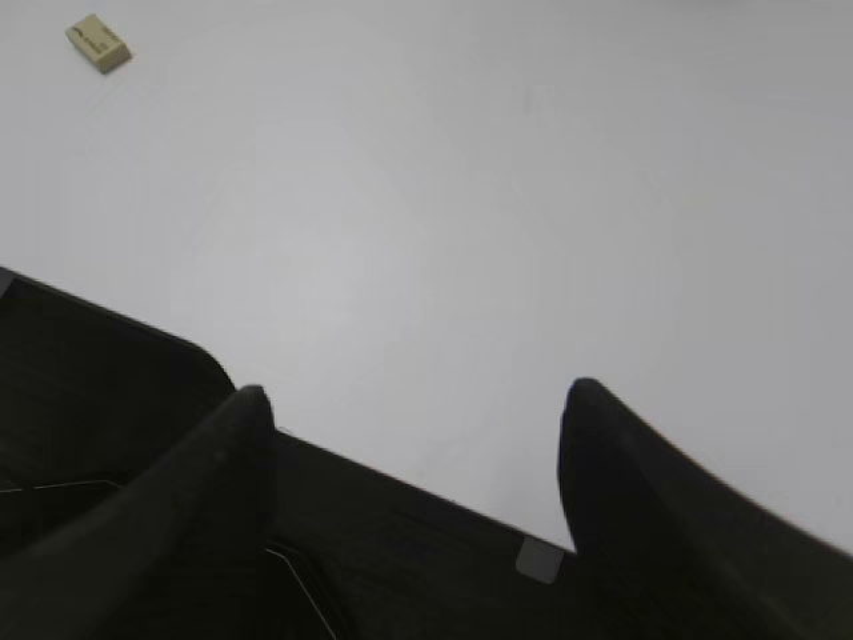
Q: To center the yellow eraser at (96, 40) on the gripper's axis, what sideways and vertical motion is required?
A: Move 18.5 cm left and 4.9 cm up.
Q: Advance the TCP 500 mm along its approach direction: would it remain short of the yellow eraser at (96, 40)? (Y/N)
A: N
